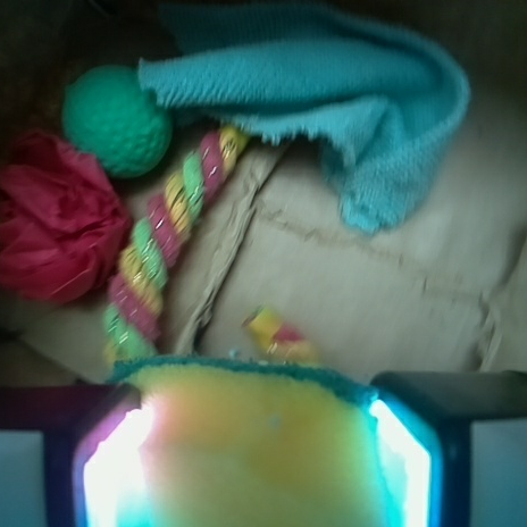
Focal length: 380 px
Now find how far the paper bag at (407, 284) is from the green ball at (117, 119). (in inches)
4.8in.

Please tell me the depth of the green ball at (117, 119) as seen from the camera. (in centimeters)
12.3cm.

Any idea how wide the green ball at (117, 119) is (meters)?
0.039m.

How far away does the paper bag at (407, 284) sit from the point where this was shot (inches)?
5.8in.

